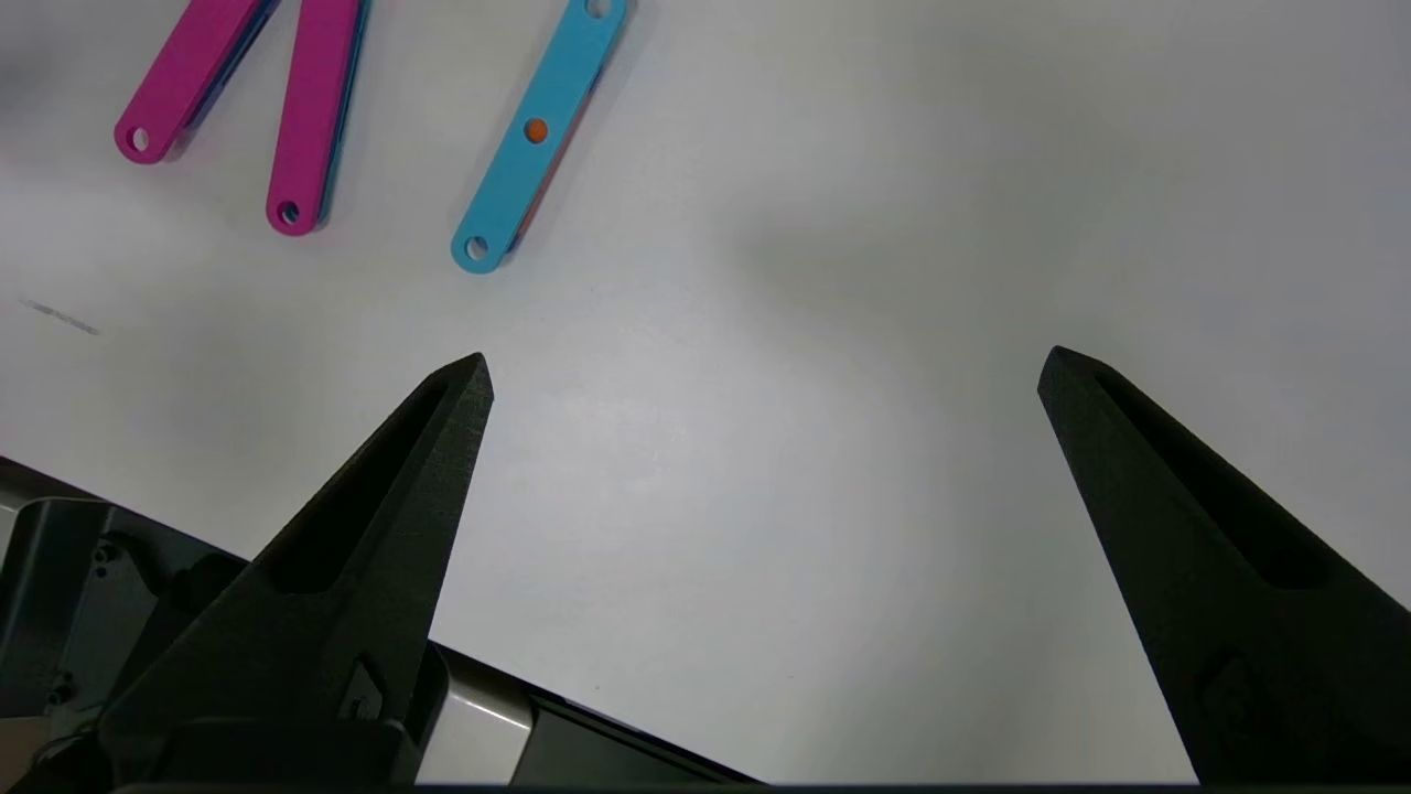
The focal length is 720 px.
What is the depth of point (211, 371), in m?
0.31
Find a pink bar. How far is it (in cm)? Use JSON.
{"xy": [163, 92], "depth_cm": 27.9}
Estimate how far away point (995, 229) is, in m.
0.28
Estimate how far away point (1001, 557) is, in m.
0.30
